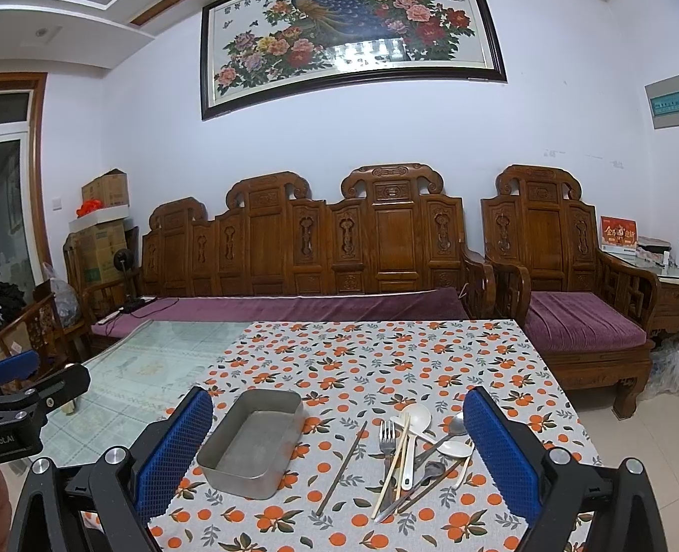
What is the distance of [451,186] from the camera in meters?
1.479

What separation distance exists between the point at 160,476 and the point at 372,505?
1.232ft

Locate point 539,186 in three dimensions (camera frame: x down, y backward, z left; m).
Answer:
(-0.492, -1.323, -1.035)

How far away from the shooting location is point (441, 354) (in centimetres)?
70.1

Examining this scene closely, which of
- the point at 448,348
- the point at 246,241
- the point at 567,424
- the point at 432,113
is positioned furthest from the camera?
the point at 246,241

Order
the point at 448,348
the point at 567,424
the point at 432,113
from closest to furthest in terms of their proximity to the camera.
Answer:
the point at 567,424 < the point at 448,348 < the point at 432,113

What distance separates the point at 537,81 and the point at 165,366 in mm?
2144

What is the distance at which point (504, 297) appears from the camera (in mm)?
1072

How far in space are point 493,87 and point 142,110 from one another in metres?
2.378

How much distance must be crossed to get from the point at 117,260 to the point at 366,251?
1.592 meters

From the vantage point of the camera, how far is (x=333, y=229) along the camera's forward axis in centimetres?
161.0

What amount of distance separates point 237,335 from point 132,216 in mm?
1822

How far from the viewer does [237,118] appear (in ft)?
5.407

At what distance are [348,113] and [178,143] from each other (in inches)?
45.98

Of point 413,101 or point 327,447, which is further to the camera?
point 413,101

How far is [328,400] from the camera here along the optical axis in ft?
1.881

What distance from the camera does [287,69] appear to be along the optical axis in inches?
58.99

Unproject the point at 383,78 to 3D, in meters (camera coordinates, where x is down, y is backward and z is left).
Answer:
(-1.071, -1.411, -0.234)

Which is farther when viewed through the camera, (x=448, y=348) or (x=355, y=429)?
(x=448, y=348)

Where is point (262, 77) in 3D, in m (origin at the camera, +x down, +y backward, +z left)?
(-1.208, -1.540, 0.456)

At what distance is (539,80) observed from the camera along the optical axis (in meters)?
1.196

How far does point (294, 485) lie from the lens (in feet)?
1.217
